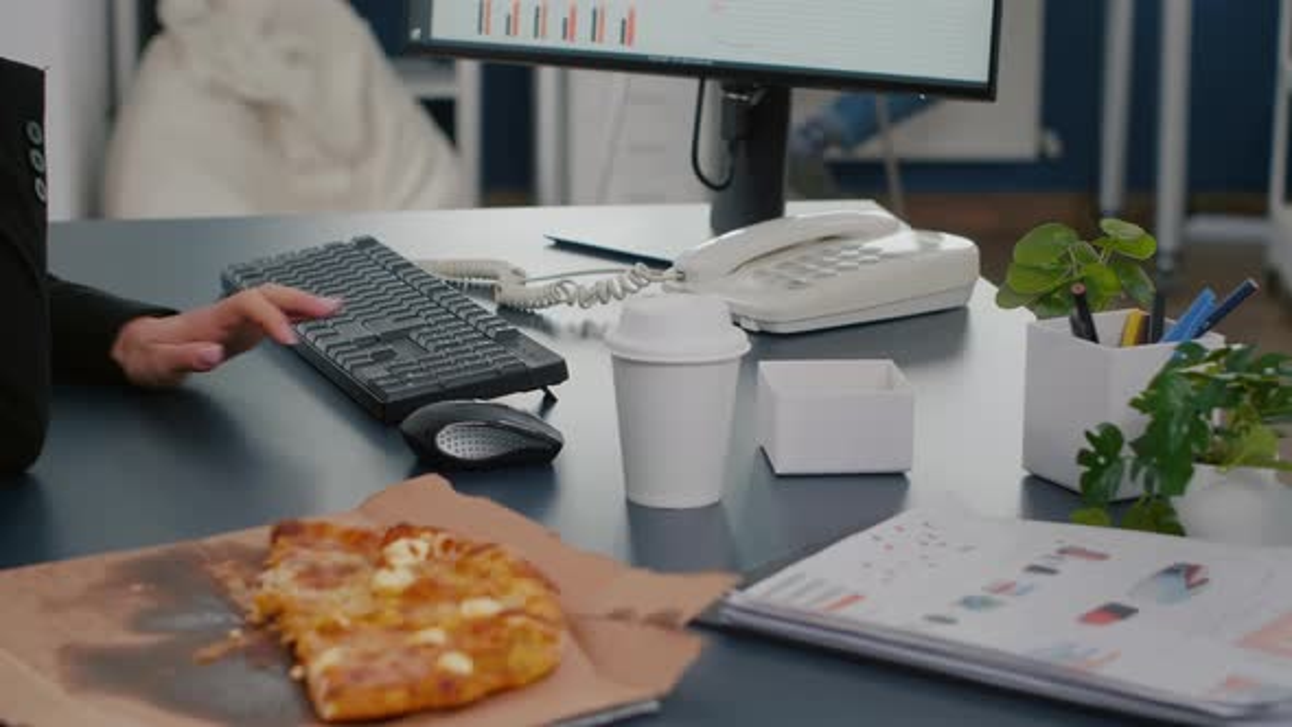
In this picture, how far from the camera is the white pen holder, in m? Reply in plain English.
The z-distance from the camera to the white pen holder is 1.65 m.
In this picture, how far from the camera is the coiled phone cord, in m? Reply in plain English.
The z-distance from the camera to the coiled phone cord is 2.17 m.
In this picture, how far from the camera is the computer mouse, in m? Reply in plain English.
The z-distance from the camera to the computer mouse is 1.69 m.
In this picture, how far from the camera is the white paper cup, in m? Reply in plain English.
The z-distance from the camera to the white paper cup is 1.60 m.
